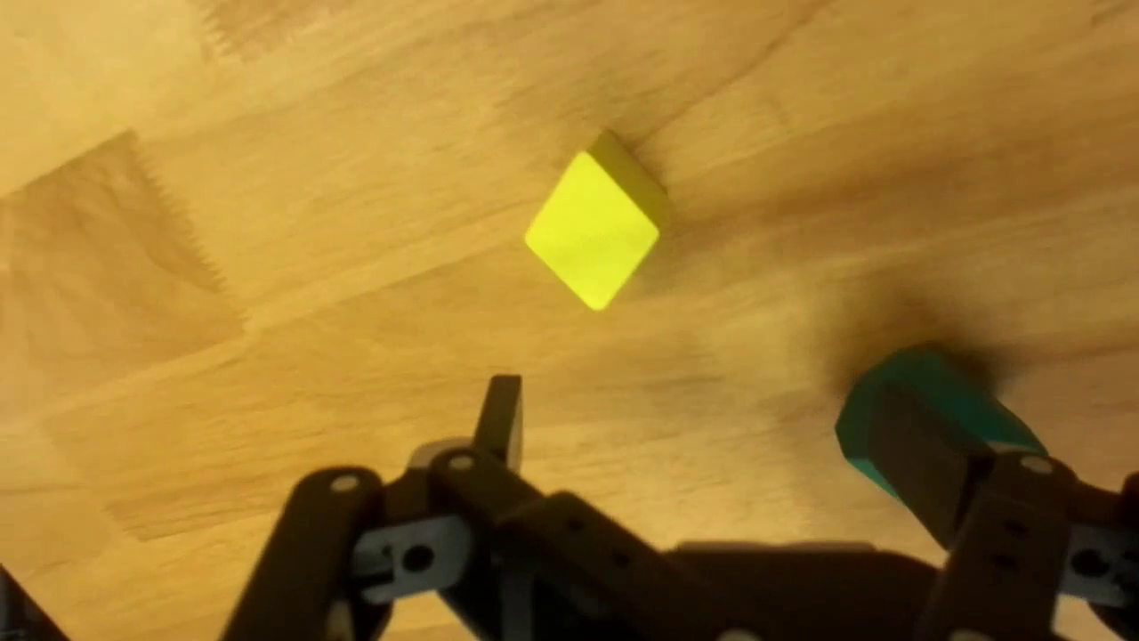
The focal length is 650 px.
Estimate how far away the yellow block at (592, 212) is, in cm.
16.4
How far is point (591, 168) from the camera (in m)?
0.159
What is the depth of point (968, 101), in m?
0.168
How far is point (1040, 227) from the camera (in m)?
0.177
